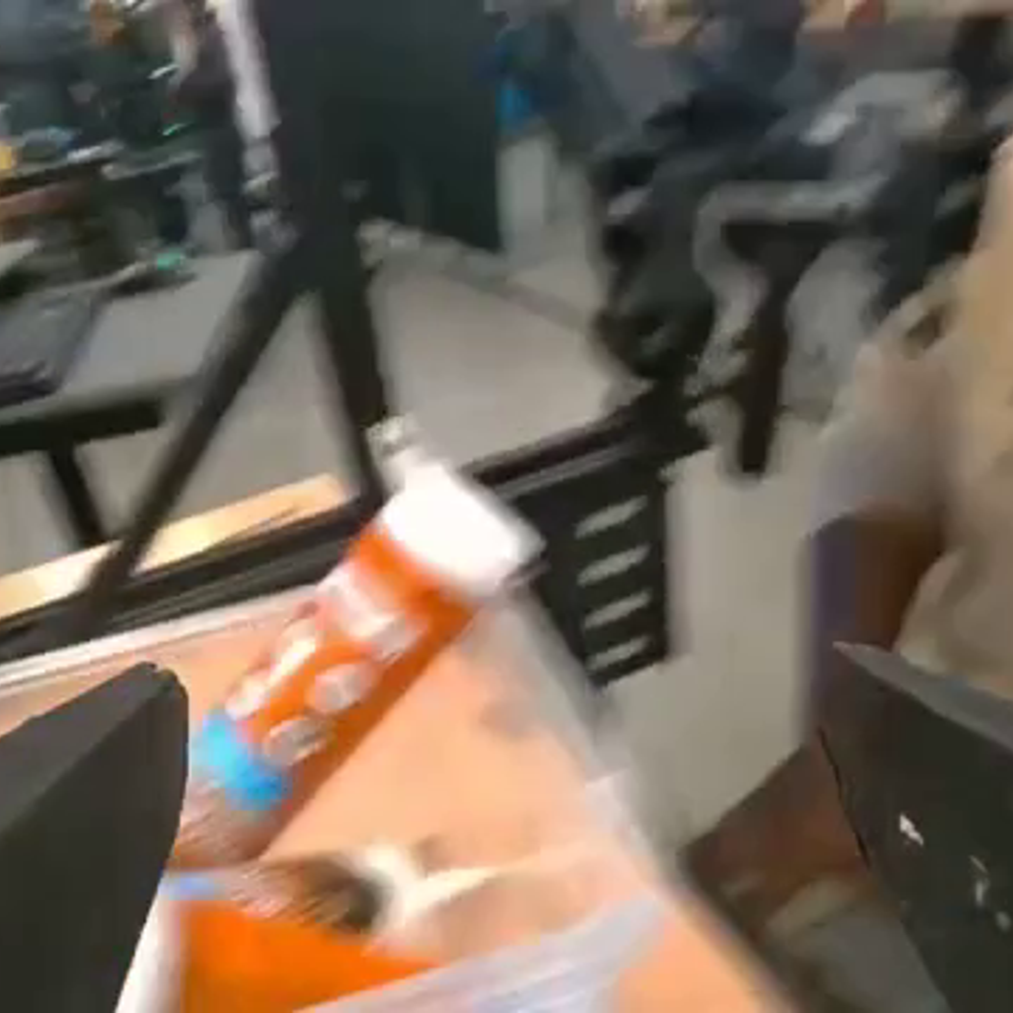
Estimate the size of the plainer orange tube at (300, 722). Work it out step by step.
True span ≈ 15.8 cm
Opposite edges: (183, 867), (485, 493)
Apparent span = √((485 − 183)² + (867 − 493)²) = 481 px
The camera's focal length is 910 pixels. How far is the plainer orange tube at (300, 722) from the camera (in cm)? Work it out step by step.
Distance = focal length × true span ÷ apparent span = 910 × 15.8 ÷ 481 = 29.9 cm
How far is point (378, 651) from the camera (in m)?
0.291
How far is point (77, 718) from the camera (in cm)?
8.6
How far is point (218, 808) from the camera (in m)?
0.296
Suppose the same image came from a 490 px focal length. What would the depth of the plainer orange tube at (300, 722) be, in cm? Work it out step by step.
Distance = focal length × true span ÷ apparent span = 490 × 15.8 ÷ 481 = 16.1 cm
